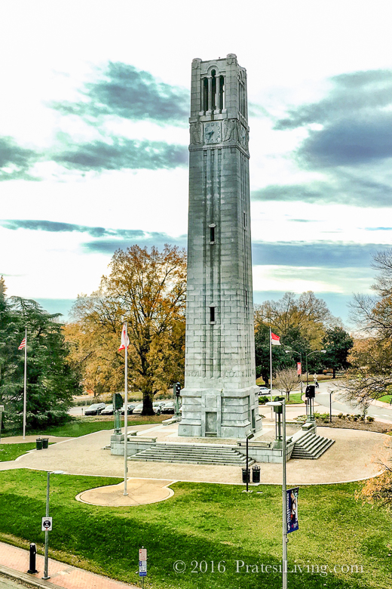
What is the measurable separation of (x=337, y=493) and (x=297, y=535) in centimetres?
625

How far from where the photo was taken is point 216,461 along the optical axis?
111ft

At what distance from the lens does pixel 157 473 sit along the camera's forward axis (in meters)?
31.9

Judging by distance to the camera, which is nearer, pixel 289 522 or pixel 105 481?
pixel 289 522

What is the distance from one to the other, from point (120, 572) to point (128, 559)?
0.81m

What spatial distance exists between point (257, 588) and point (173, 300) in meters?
40.5

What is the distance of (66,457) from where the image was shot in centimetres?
3678

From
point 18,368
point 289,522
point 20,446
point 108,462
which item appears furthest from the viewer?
point 18,368

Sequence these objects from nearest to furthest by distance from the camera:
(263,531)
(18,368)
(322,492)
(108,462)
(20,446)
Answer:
(263,531) → (322,492) → (108,462) → (20,446) → (18,368)

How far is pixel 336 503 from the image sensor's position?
25484 mm

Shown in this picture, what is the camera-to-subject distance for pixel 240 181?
4097 centimetres

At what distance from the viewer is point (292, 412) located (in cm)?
6000

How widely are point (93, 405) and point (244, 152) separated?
1495 inches

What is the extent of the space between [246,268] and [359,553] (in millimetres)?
24294

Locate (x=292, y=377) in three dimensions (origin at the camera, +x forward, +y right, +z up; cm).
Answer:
(6831, 1196, -1036)

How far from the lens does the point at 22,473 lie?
3238cm

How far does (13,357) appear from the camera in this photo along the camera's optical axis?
49375 millimetres

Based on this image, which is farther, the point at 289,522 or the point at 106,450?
the point at 106,450

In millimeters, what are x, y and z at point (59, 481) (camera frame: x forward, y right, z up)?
(30000, -7476, -10195)

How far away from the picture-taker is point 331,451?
38.2m

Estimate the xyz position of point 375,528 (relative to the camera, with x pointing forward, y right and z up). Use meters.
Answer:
(22.61, 7.37, -9.61)

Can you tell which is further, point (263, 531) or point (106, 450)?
point (106, 450)

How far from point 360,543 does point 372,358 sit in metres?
7.06
